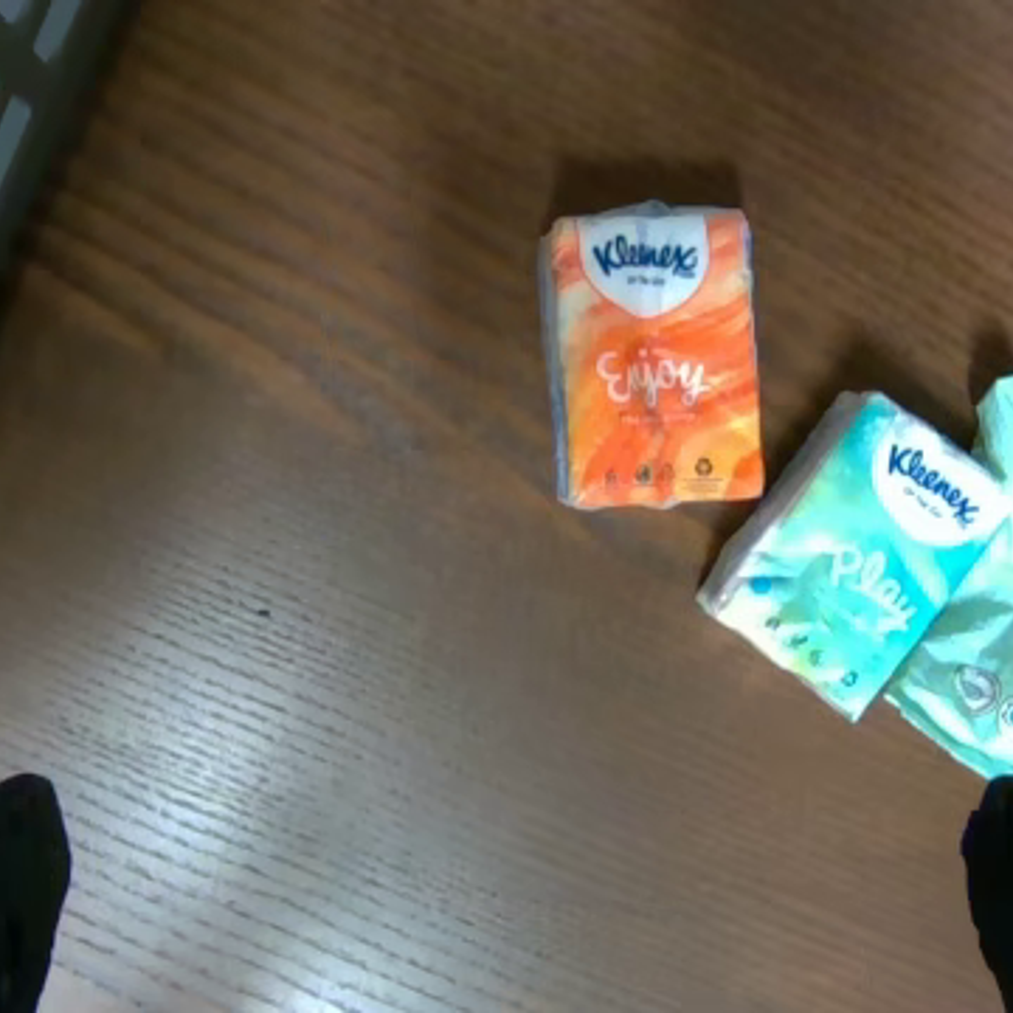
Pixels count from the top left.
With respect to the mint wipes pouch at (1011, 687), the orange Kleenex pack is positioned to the left in the frame.
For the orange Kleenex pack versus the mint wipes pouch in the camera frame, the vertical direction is up.
